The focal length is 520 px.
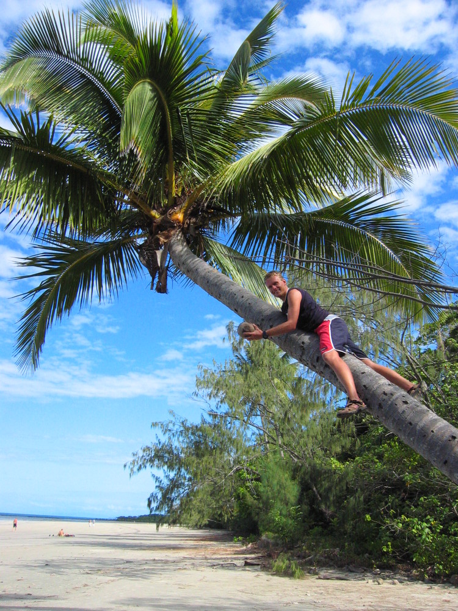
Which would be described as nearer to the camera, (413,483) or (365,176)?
(365,176)

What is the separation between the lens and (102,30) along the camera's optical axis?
21.2 ft

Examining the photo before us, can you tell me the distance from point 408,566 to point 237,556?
19.6ft

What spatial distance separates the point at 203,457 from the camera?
58.8ft

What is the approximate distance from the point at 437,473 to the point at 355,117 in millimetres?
7681

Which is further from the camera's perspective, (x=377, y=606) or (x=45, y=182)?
(x=377, y=606)

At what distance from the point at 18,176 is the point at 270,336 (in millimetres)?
3511

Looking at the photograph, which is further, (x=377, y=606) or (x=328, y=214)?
(x=377, y=606)

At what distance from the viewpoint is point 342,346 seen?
11.0ft

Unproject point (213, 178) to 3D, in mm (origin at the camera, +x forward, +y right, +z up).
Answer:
(6000, -179, 1466)

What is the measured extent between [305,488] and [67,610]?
27.9 ft

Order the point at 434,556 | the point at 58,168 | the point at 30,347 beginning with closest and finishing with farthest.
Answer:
the point at 58,168
the point at 30,347
the point at 434,556

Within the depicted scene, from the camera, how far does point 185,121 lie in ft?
19.6

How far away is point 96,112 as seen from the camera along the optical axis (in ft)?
20.3

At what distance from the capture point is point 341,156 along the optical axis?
5.58m

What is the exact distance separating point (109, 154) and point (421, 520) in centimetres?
937

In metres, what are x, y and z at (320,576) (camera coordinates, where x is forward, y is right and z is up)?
(11.21, 1.96, -5.83)

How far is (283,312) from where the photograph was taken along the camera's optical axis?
378 centimetres

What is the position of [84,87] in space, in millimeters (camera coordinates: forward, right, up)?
(6227, -1726, 2602)

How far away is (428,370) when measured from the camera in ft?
34.7

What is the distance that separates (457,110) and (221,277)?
2.62 meters

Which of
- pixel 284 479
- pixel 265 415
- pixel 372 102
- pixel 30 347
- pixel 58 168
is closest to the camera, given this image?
pixel 372 102

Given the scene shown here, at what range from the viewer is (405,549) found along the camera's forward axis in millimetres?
11281
